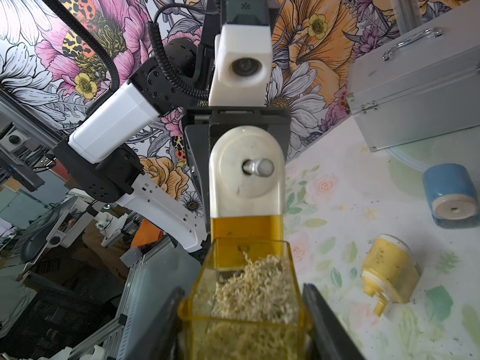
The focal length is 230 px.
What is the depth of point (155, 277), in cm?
81.3
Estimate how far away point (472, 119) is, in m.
0.436
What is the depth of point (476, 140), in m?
0.427
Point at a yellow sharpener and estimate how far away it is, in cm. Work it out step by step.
Pixel: (390, 268)
Edges: (363, 283), (413, 259)
Apparent span = √((413 - 363)² + (283 - 259)²) = 55 px
Physical span ≈ 7.7 cm
Distance = focal length × physical span / apparent span = 230 × 7.7 / 55 = 32.2 cm
